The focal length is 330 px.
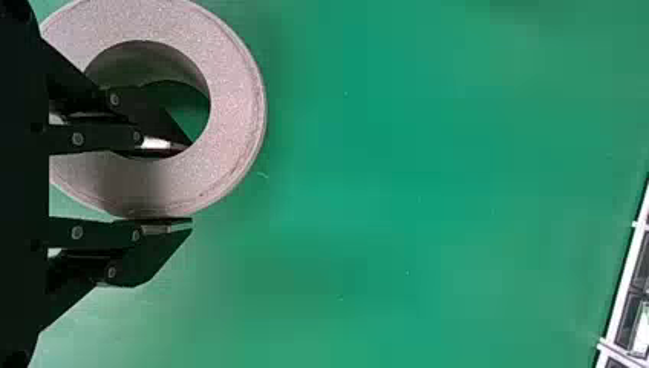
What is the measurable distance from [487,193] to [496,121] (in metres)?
0.07

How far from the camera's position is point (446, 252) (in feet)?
1.00

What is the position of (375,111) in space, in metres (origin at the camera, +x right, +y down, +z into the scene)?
(0.038, -0.058, 0.254)

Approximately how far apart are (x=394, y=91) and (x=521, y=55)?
0.14m

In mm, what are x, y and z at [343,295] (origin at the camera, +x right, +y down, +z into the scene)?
(14, 89, 273)

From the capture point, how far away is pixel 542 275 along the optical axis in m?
0.36

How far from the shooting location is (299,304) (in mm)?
261

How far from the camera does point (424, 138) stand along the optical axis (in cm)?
27.4

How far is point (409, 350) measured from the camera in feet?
1.02

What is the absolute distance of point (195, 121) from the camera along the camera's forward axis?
0.21 meters

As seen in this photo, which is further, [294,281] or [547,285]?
[547,285]

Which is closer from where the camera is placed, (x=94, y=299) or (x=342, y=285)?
(x=94, y=299)

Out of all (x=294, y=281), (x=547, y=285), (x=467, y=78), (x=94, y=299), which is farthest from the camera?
(x=547, y=285)

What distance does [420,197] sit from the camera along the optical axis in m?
0.28

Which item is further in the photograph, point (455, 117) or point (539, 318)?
point (539, 318)

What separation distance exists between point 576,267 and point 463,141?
0.782 ft

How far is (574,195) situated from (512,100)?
0.480ft

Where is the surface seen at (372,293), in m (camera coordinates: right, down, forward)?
(0.040, 0.091, 0.283)

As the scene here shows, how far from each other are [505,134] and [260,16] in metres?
0.24

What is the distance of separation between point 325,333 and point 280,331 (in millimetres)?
39

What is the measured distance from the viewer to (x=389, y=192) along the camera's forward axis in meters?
0.27

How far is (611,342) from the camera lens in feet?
1.38

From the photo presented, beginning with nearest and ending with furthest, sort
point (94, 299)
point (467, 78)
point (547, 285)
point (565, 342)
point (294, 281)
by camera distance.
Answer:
point (94, 299) → point (294, 281) → point (467, 78) → point (547, 285) → point (565, 342)
